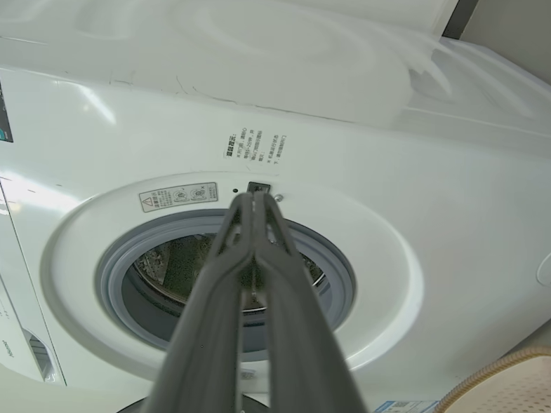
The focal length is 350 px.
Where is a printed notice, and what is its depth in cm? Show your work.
Location: (196, 193)
Endpoints: (140, 202), (216, 190)
Size in pixels = √((216 - 140)² + (202 - 190)²) = 77 px
Physical size ≈ 8.1 cm
Distance = focal length · physical size / size in pixels = 350 · 8.1 / 77 = 36.8 cm
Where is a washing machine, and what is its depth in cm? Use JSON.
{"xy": [93, 97], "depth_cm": 26.8}
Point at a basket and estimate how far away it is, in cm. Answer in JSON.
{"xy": [499, 405], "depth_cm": 47.3}
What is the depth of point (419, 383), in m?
0.59
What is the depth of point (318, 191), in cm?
34.6
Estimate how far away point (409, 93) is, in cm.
37.4
